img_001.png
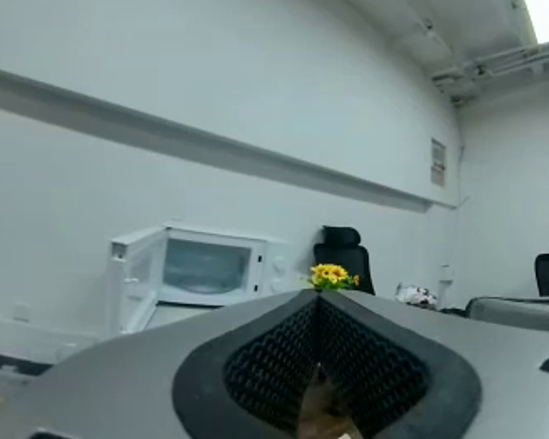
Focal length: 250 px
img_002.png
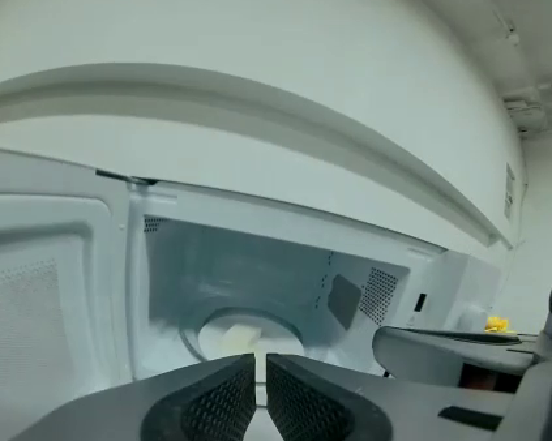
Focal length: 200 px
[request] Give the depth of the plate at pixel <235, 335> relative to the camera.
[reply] 0.27 metres
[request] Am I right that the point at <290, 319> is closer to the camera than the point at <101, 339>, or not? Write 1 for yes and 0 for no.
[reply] 0
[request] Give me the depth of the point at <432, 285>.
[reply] 0.19 metres
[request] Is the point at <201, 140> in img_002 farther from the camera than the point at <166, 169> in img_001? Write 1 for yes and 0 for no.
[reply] 0
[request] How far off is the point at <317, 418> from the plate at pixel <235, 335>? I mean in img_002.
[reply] 0.26 metres
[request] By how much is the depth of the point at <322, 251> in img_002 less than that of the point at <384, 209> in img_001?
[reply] 1.86 metres
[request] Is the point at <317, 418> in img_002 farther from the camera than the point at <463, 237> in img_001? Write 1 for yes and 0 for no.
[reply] 0
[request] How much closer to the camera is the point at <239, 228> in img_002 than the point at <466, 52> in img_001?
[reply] 1.83 metres
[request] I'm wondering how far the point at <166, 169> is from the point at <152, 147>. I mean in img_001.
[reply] 0.14 metres
